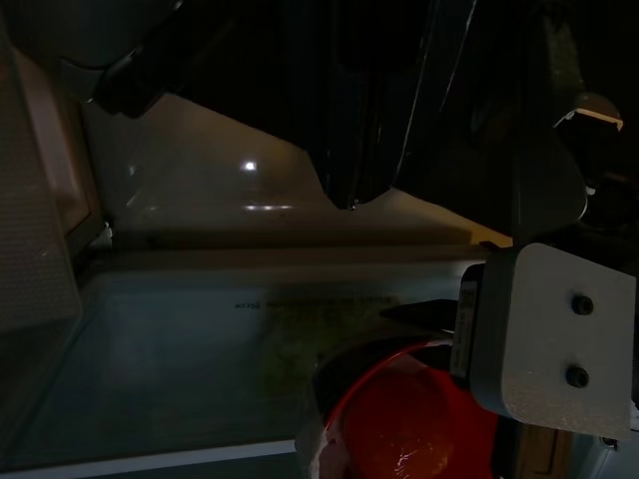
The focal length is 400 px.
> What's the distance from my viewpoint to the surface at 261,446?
About 10.8 in
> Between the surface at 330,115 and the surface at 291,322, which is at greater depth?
The surface at 291,322
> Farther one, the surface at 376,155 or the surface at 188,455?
The surface at 188,455
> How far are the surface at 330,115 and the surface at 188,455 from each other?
About 10.8 in
